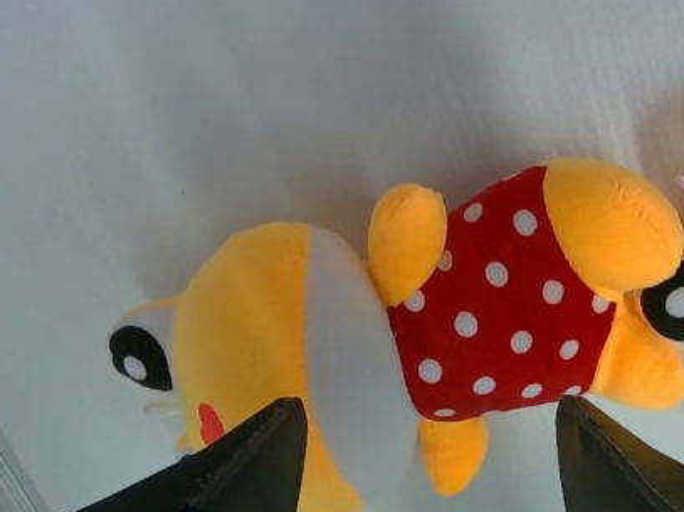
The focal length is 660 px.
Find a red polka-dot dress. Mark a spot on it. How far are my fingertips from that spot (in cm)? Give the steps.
Where the fingertips would meet: pixel (427, 414), depth ≈ 14.9 cm
Red polka-dot dress: pixel (503, 329), depth ≈ 21.7 cm
Ahead = object depth - fingertip depth = 21.7 - 14.9 = 6.8 cm
Right of the fingertips ≈ 2.5 cm
Down from the fingertips ≈ -1.9 cm
Straight-line distance = sqrt(ahead^2 + right^2 + down^2) = sqrt(6.8^2 + 2.5^2 + (-1.9)^2) = 7.5 cm
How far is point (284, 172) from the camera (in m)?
0.268
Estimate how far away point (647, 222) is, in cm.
19.7
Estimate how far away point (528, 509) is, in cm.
30.9
